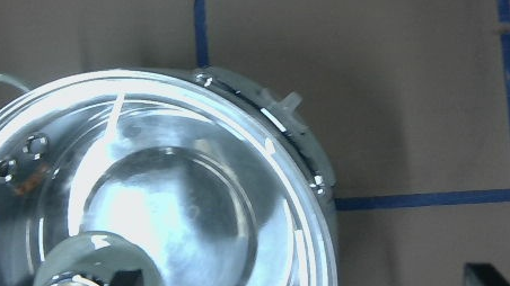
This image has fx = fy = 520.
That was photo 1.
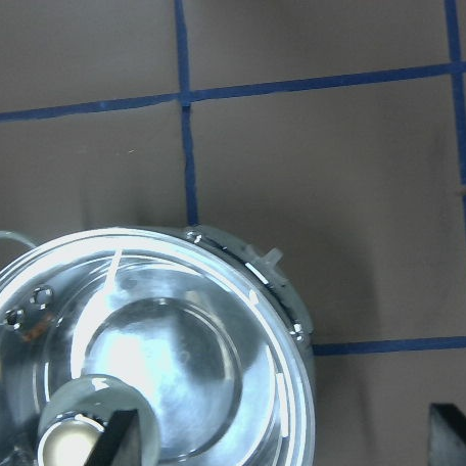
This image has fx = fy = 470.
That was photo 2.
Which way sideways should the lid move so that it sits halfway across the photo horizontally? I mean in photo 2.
Right
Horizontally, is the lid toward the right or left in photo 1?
Left
